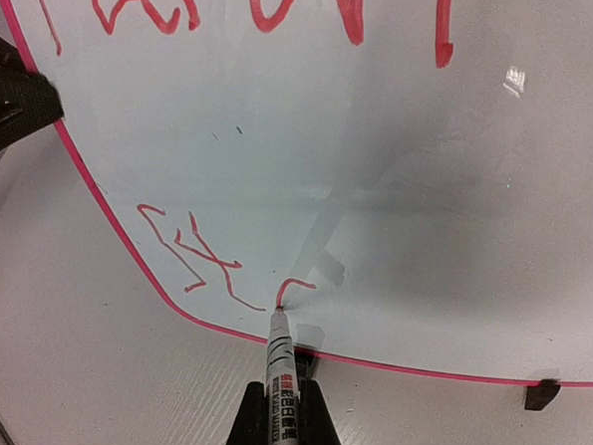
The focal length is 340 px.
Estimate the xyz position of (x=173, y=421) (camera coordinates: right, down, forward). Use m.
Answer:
(-0.089, 0.147, 0.213)

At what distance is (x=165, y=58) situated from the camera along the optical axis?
8.0 centimetres

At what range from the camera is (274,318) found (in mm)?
144

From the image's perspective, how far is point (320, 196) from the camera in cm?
10.2

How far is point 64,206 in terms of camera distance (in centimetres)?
31.1

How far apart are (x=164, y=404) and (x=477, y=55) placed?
0.270 meters

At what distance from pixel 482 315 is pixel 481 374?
69 millimetres

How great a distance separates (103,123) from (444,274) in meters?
0.131

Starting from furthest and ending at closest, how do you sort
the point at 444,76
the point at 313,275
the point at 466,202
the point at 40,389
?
the point at 40,389 > the point at 313,275 > the point at 466,202 > the point at 444,76

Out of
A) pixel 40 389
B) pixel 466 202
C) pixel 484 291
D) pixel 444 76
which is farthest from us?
pixel 40 389

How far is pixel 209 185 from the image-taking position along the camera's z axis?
0.113 m

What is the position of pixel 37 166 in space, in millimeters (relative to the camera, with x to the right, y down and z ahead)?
(-332, -72, 351)

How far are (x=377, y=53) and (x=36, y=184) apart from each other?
434 millimetres

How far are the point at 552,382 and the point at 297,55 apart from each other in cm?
21.5

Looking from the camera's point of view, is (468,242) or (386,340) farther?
(386,340)

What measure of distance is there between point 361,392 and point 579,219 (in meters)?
0.169

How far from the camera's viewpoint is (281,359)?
0.108 meters

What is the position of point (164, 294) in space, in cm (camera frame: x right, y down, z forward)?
(-8.0, 4.4, 19.7)

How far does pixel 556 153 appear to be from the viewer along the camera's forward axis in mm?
67

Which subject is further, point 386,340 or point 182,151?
point 386,340

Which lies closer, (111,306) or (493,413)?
(493,413)

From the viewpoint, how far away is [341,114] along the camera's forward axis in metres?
0.080

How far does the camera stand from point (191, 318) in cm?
21.2
